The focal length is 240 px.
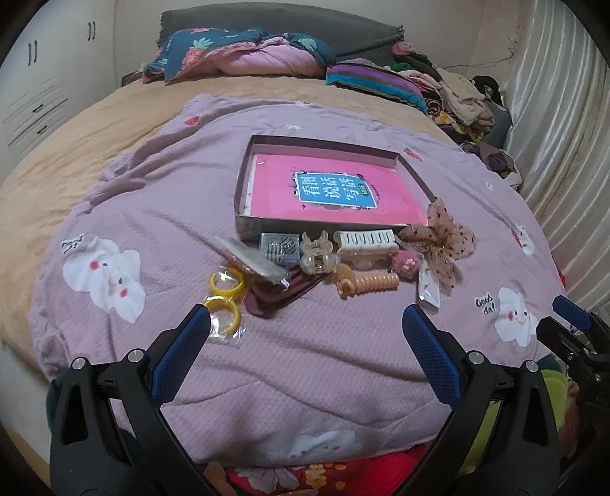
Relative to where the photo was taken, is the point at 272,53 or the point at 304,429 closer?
the point at 304,429

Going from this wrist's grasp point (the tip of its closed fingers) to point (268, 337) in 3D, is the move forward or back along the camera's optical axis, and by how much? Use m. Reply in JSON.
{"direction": "forward", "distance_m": 0.071}

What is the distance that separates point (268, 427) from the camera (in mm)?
153

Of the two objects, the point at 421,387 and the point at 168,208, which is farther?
the point at 168,208

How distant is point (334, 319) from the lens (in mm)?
224

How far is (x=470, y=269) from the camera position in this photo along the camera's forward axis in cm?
29.6

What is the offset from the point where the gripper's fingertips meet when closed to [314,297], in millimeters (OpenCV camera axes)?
(10, 21, 108)

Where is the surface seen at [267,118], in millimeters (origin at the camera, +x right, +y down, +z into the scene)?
(-94, -314, 526)

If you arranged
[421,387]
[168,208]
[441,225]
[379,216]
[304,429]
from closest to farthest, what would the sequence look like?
[304,429] → [421,387] → [441,225] → [168,208] → [379,216]

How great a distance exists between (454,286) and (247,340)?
270 mm

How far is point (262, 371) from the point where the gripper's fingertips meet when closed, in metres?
0.097

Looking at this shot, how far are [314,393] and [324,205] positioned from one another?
0.245 meters

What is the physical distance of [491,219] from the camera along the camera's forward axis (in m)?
0.406

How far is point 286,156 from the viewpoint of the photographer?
41.9cm

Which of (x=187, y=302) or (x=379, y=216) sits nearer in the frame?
(x=187, y=302)

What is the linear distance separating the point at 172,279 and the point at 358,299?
0.200m

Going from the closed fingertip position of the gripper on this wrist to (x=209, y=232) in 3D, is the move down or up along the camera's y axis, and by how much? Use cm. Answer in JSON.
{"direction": "up", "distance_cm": 4.7}

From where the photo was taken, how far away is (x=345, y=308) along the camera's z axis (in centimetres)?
23.3

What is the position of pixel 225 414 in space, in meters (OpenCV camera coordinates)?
(-0.068, 0.147, 0.153)

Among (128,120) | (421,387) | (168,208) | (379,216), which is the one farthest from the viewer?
(128,120)

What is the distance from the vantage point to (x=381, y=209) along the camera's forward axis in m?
0.351

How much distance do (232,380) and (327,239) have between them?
0.566ft

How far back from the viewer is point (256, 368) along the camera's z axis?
7.10 inches

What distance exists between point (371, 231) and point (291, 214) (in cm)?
10.7

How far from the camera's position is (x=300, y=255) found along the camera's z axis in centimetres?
24.9

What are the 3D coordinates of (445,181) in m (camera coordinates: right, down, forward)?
(0.330, -0.146, 0.469)

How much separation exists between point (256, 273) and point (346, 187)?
0.224 m
